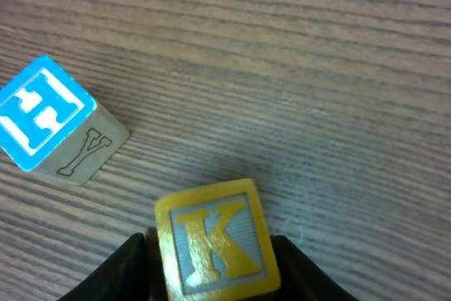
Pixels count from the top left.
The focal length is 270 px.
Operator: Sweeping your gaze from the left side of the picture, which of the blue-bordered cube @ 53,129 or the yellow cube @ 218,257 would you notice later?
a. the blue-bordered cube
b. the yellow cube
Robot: b
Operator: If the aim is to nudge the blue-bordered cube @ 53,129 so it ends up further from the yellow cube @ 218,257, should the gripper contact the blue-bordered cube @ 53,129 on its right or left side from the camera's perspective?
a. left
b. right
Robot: b
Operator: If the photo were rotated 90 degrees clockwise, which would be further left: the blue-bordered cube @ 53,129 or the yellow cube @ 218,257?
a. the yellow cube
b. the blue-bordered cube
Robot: a
